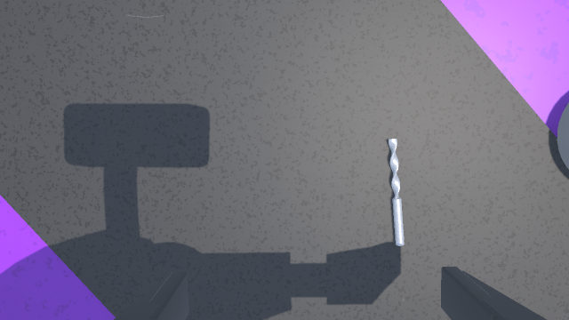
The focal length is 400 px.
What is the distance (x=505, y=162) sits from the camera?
0.21m

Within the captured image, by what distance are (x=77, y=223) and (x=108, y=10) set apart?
0.384ft

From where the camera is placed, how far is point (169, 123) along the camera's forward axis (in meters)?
0.21

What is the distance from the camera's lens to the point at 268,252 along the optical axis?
0.22m

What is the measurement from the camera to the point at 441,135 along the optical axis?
0.685 feet

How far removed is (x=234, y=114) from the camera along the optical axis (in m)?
0.21

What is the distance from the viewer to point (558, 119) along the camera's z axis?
208 millimetres

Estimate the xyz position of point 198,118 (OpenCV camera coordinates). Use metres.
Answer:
(-0.046, -0.022, 0.213)

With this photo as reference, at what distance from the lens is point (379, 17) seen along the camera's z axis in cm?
20.4

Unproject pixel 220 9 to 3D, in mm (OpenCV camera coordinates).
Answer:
(-34, -79, 207)

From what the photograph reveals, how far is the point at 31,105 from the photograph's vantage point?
0.22 meters

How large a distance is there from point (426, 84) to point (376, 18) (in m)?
0.04

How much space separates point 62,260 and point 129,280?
3.9 cm

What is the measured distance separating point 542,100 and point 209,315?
0.21 m

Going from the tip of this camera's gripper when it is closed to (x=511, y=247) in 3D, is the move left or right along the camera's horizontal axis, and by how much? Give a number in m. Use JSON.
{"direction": "right", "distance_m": 0.109}

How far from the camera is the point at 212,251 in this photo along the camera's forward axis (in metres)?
0.22

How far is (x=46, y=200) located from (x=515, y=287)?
0.857 feet

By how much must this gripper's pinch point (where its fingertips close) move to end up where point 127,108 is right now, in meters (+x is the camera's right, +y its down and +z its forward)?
(-0.097, -0.083, 0.044)

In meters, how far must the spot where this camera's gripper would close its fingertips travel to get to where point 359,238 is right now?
0.06

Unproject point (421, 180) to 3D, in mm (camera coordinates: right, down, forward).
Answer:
(73, 11, 211)

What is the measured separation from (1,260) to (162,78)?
141 mm
